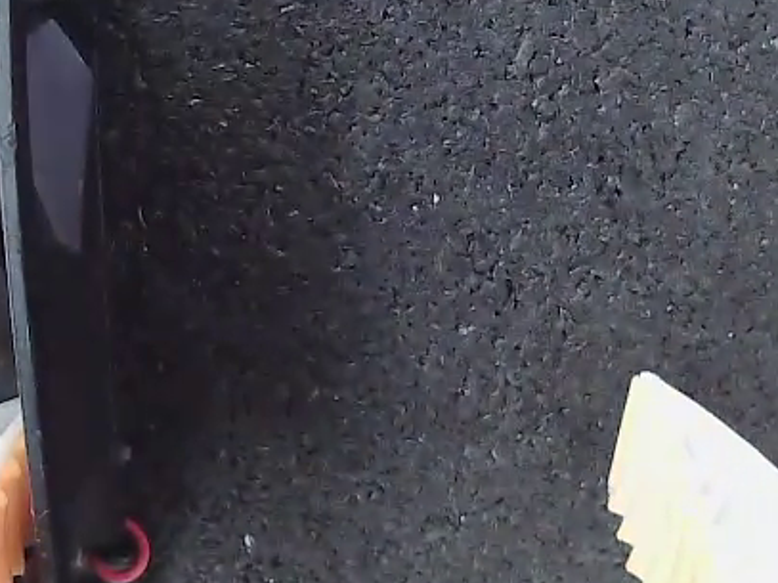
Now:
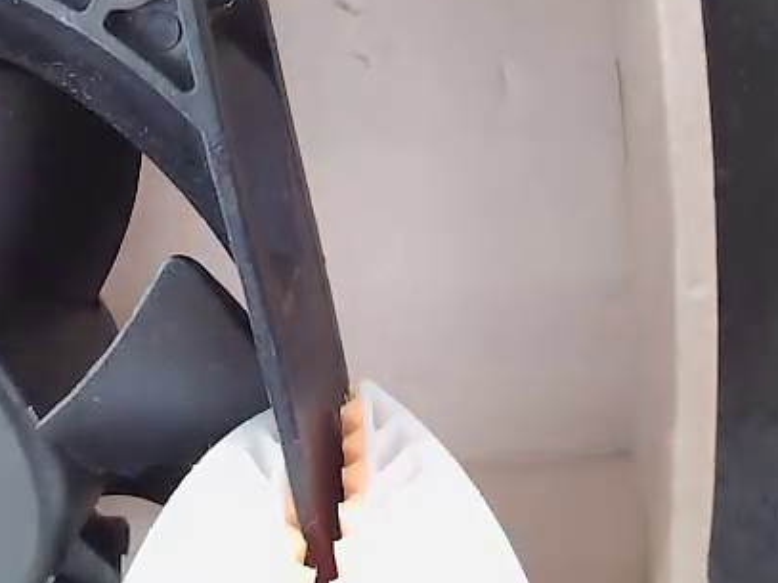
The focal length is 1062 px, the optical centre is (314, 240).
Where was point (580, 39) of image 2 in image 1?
out of view
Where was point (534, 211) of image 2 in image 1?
out of view
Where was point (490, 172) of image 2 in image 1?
out of view
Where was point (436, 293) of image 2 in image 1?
out of view
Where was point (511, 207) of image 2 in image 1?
out of view
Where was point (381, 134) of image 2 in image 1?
out of view
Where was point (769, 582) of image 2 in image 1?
out of view
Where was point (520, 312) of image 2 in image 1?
out of view
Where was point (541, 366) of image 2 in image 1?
out of view
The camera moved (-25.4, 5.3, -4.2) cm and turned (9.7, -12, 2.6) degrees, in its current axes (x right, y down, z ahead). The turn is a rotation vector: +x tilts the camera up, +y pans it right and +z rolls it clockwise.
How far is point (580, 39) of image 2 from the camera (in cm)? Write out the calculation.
Match in image 1: out of view, so can't triangulate
Depth: about 20.7 cm
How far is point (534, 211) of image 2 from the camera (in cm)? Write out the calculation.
Match in image 1: out of view, so can't triangulate
Depth: about 21.4 cm
